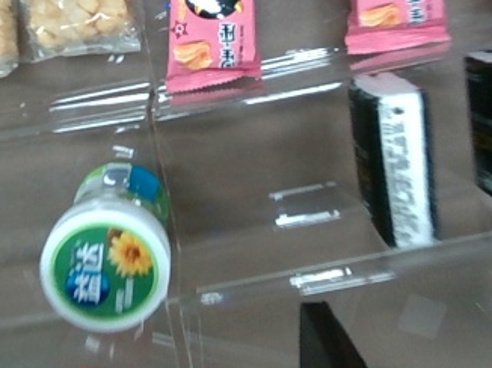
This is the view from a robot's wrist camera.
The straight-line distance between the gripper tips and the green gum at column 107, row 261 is 9.1 cm.
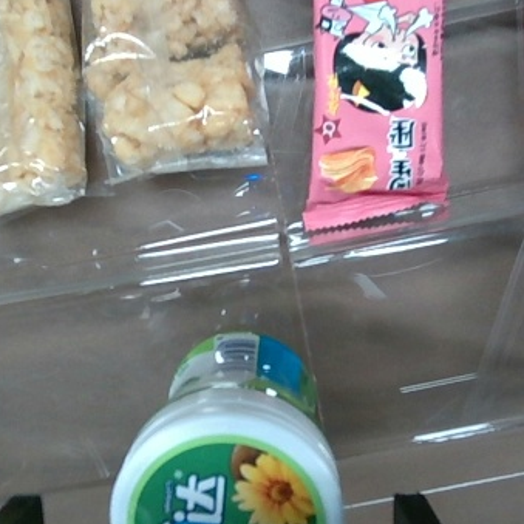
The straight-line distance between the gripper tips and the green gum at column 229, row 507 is 2.1 cm.
